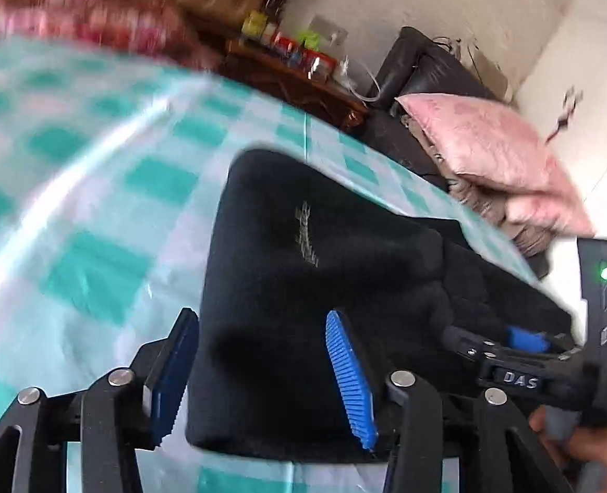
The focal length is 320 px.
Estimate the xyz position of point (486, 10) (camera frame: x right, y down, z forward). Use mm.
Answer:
(1011, -1196, 1129)

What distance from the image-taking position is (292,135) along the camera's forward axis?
44.3 centimetres

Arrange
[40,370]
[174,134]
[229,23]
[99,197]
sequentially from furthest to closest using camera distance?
[229,23]
[174,134]
[99,197]
[40,370]

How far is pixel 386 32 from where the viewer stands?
124.7 centimetres

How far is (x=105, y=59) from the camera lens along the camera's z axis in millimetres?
387

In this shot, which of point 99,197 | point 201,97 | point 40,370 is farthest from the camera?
point 201,97

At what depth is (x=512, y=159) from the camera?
798mm

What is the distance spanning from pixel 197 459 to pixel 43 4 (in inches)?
49.16

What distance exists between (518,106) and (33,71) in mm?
2074

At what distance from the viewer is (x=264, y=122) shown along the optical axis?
0.435 m

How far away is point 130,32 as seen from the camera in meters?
0.625

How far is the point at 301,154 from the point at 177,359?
357 millimetres

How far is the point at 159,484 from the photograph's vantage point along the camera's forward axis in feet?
0.326

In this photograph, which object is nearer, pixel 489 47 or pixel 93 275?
pixel 93 275

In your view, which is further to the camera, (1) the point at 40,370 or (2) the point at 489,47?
(2) the point at 489,47

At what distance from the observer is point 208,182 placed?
0.875 feet

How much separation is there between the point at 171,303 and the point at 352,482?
146mm

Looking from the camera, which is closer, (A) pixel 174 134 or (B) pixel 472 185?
(A) pixel 174 134

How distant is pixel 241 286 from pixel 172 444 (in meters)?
0.089

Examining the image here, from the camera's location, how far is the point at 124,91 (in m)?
0.334

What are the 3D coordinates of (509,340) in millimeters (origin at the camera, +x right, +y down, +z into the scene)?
(189, 84, 240)

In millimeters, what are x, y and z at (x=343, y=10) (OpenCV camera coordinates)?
(219, -1070, 1177)

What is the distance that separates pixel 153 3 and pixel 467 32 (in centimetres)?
146.8
